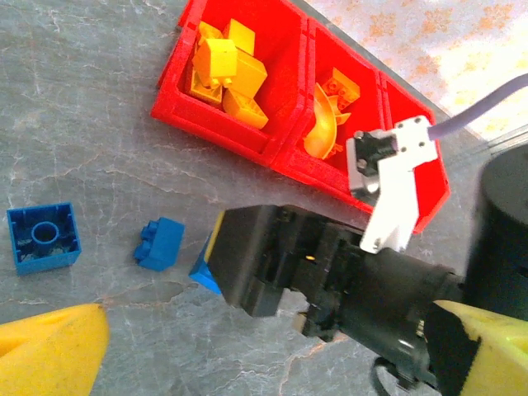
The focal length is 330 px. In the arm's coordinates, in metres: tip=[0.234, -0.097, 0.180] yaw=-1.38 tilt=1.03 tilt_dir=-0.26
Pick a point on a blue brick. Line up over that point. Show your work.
Blue brick: at (200, 274)
Spot straight below the gripper: (119, 335)
Error right in the picture ≈ 0.048 m
Error up in the picture ≈ 0.045 m
Picture right, in the arm's axes = (cos(yaw), sin(yaw)) = (cos(-1.38), sin(-1.38)) = (0.190, -0.982)
Picture up, in the arm's axes = (-sin(yaw), cos(yaw)) = (0.982, 0.190)
Move = error right × picture right + error up × picture up = 0.048 × (0.190, -0.982) + 0.045 × (0.982, 0.190) = (0.053, -0.039) m
Goal = tip + move = (0.234, -0.097) + (0.053, -0.039) = (0.287, -0.136) m
Distance to move = √(0.053² + (-0.039)²) = 0.066 m
Lined up to begin with (within 0.02 m)? 0.066 ≥ 0.02, so no
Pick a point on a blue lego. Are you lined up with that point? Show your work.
Blue lego: at (157, 253)
Spot straight below the gripper: (119, 335)
Error right in the picture ≈ 0.009 m
Error up in the picture ≈ 0.053 m
Picture right, in the arm's axes = (cos(yaw), sin(yaw)) = (cos(-1.38), sin(-1.38)) = (0.190, -0.982)
Picture up, in the arm's axes = (-sin(yaw), cos(yaw)) = (0.982, 0.190)
Move = error right × picture right + error up × picture up = 0.009 × (0.190, -0.982) + 0.053 × (0.982, 0.190) = (0.054, 0.001) m
Goal = tip + move = (0.234, -0.097) + (0.054, 0.001) = (0.288, -0.096) m
Distance to move = √(0.054² + 0.001²) = 0.054 m
Lined up (within 0.02 m)? 0.054 ≥ 0.02, so no
